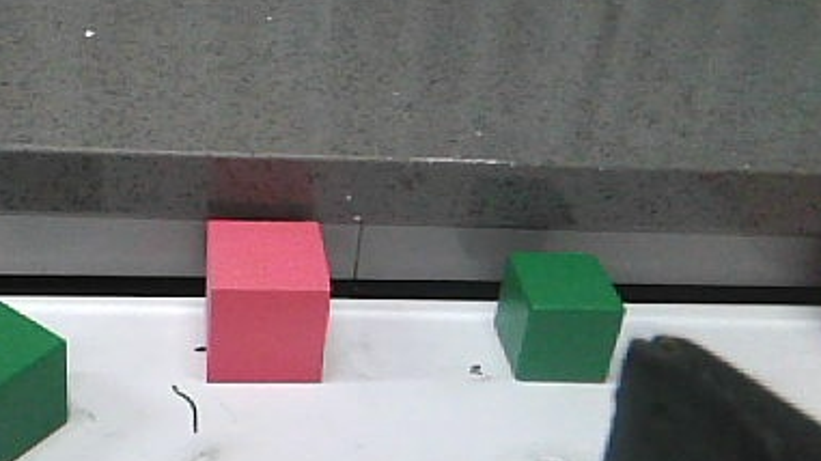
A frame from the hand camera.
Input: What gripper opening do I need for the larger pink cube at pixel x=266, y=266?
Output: 2.3 inches
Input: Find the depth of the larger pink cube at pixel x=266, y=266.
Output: 20.6 inches
